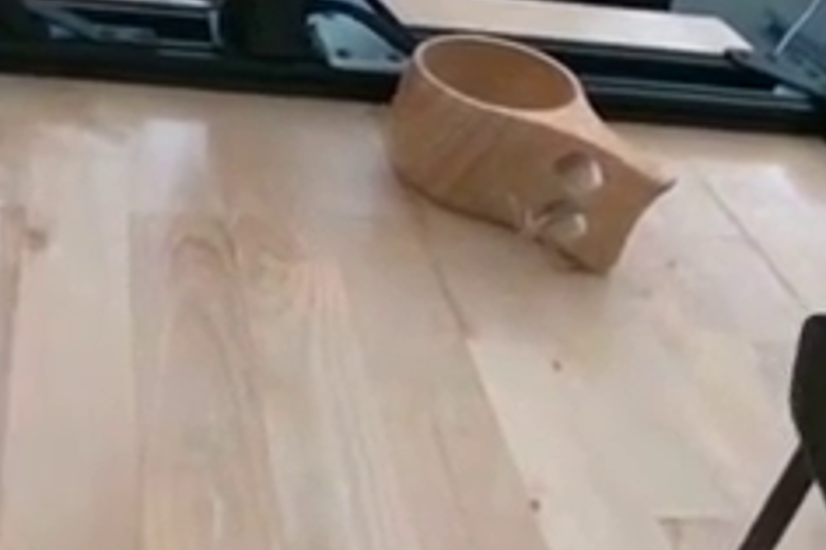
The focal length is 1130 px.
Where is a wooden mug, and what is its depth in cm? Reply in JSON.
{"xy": [505, 152], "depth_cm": 53.8}
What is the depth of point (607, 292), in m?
0.529
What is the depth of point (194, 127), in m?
0.602
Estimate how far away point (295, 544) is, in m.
0.374
